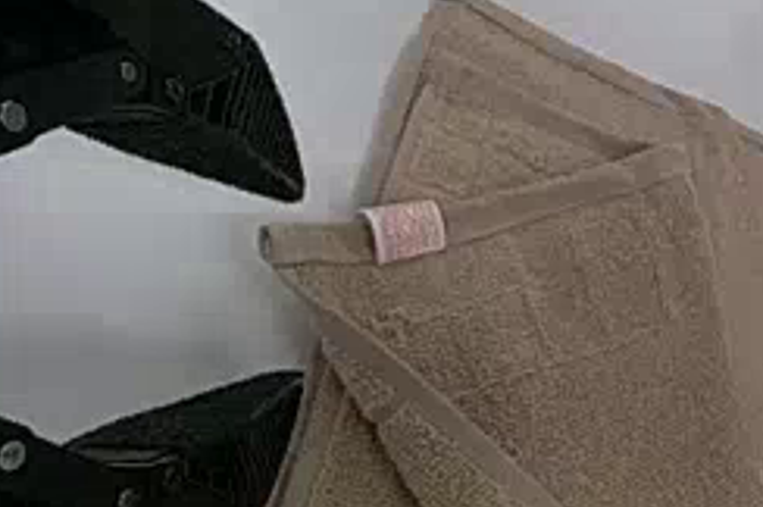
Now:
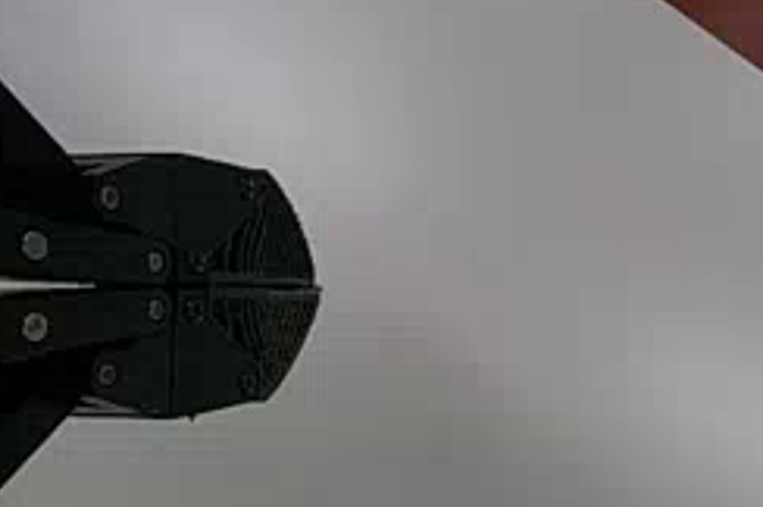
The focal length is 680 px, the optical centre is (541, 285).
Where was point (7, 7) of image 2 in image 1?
out of view
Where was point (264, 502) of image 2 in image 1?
out of view
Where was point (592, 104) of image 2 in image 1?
out of view
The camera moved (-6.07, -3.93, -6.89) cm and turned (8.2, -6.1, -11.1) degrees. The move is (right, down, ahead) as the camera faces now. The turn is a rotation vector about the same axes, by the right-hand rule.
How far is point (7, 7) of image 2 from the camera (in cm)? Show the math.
Same point in image 1: out of view, so can't triangulate
Depth ≈ 28.9 cm
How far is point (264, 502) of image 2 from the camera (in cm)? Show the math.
Same point in image 1: out of view, so can't triangulate
Depth ≈ 24.5 cm
